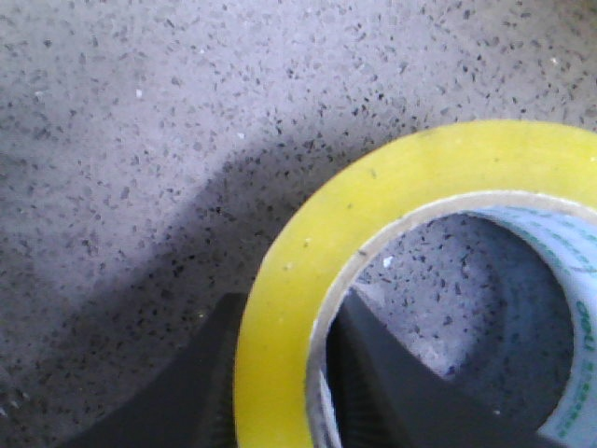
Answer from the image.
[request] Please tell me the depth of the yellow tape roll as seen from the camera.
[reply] The camera sees the yellow tape roll at a depth of 3.5 in.
